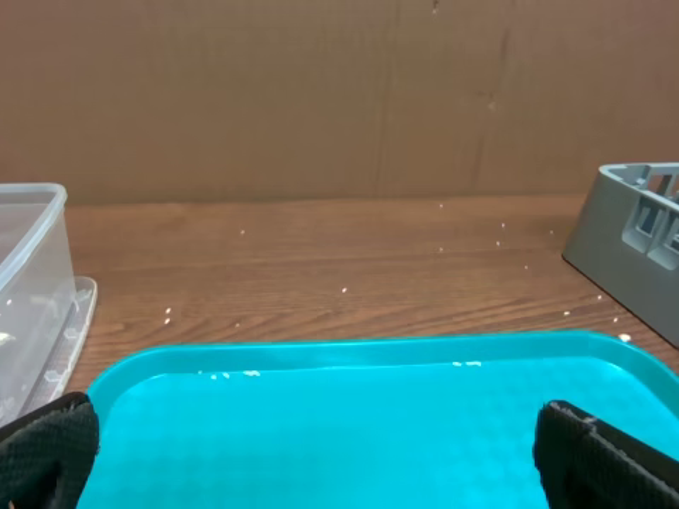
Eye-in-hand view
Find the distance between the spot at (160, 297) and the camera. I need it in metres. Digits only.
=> 0.410
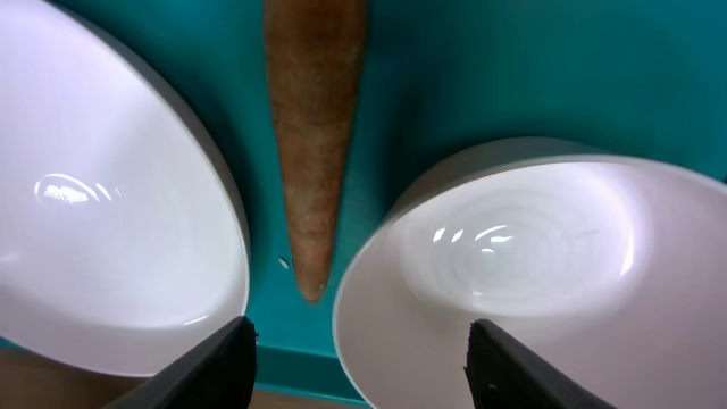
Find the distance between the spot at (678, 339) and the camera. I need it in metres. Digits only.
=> 0.125
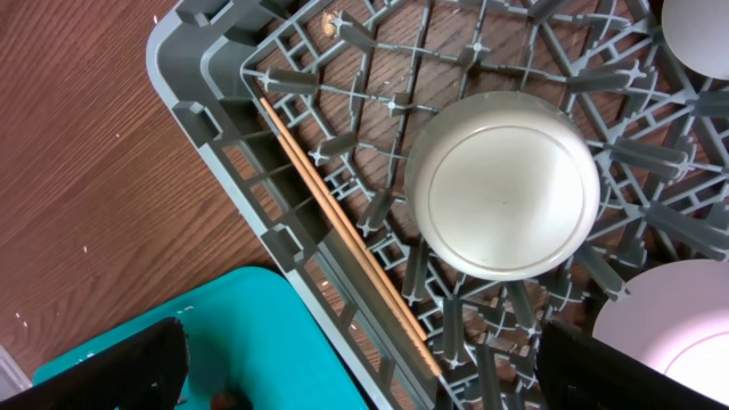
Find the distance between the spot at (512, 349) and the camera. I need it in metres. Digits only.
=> 0.317
